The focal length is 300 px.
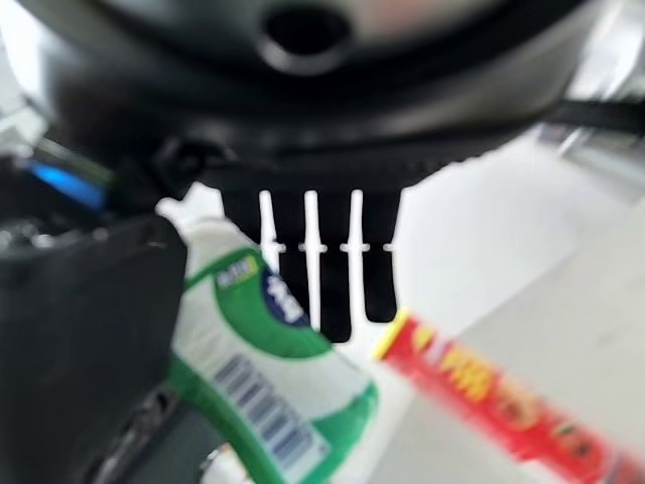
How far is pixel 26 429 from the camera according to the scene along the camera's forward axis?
2.45 inches

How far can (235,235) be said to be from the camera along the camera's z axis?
4.06 inches

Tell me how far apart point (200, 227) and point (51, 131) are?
4.3cm

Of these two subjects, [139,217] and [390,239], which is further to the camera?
[390,239]

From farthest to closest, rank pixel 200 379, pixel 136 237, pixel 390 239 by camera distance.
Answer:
1. pixel 390 239
2. pixel 200 379
3. pixel 136 237

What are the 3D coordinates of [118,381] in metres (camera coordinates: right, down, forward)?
(-0.050, 0.031, 0.075)

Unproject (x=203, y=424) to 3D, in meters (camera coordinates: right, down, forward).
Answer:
(-0.034, 0.049, 0.088)

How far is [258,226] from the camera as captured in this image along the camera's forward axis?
116 mm

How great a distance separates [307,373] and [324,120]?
0.072 metres

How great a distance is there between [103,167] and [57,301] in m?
0.030

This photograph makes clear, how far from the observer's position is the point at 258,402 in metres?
0.089

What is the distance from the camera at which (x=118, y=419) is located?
0.243 ft

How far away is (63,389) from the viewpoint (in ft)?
0.207

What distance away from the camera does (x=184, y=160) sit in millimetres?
73

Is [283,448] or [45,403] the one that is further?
[283,448]

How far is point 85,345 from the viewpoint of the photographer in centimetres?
6.6

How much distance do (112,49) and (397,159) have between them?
0.175 ft
